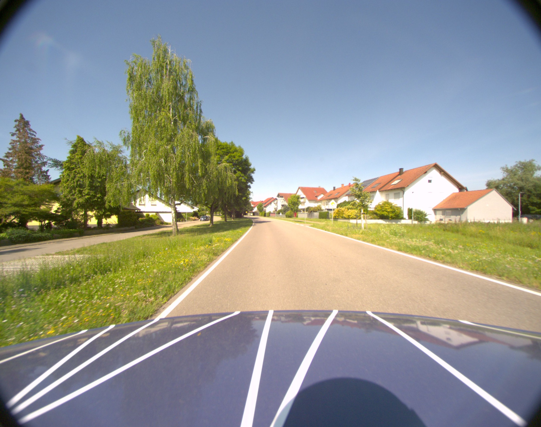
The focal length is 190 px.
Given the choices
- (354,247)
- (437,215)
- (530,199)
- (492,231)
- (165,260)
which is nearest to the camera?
(165,260)

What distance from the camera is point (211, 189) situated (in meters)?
18.2

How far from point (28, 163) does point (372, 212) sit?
4834 centimetres

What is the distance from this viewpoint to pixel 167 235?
1965 centimetres

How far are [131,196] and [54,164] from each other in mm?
17792

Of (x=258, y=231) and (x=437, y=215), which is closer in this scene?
(x=258, y=231)

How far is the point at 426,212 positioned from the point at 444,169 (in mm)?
10887

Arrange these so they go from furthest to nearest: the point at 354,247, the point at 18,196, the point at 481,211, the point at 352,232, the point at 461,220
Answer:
the point at 481,211 > the point at 461,220 > the point at 18,196 > the point at 352,232 > the point at 354,247

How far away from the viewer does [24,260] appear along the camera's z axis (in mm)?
10688

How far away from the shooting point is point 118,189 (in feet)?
46.7

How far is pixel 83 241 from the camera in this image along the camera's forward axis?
17732 millimetres

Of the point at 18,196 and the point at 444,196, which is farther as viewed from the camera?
the point at 444,196

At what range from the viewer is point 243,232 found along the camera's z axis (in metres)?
16.6

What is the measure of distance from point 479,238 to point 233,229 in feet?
81.6

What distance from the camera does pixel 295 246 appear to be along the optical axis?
30.8 feet

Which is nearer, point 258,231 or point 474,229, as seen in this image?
point 258,231

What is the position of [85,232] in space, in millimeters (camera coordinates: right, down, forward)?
(-20429, 1899, 20813)

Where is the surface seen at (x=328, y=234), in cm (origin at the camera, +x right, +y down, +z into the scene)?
(414, 140, 1394)

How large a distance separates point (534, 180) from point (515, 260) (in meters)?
58.5

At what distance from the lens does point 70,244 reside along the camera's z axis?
16.2 metres

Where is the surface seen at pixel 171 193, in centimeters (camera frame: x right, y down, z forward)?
(-867, -190, 1641)

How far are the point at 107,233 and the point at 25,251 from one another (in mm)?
11002

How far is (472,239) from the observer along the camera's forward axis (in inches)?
733
